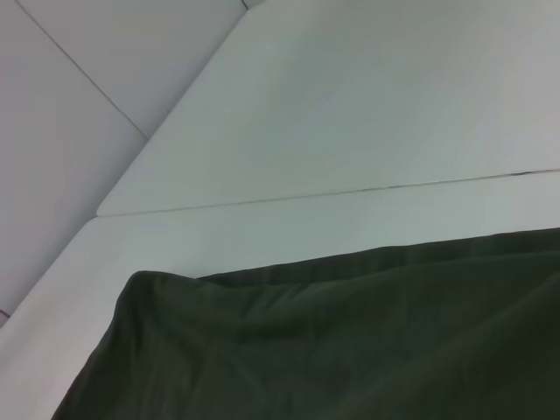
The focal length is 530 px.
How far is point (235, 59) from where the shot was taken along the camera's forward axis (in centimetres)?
99.0

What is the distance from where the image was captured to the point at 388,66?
62.3cm

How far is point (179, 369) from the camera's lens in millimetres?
472

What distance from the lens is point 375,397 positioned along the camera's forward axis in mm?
338

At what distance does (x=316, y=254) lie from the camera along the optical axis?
471 millimetres

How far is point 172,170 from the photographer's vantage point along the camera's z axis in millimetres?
810

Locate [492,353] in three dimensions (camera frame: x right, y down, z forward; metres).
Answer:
(0.119, 0.082, 0.309)

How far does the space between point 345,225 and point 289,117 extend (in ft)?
0.858

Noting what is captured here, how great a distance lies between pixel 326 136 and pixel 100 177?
485mm

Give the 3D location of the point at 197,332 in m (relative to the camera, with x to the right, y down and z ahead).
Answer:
(-0.082, 0.112, 0.493)

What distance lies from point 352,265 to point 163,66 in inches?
28.11

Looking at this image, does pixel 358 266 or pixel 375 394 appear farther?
pixel 358 266

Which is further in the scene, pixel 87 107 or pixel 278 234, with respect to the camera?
pixel 87 107

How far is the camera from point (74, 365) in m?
0.592

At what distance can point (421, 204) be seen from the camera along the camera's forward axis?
1.424 ft

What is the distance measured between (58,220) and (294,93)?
17.36 inches

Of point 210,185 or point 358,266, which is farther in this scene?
point 210,185
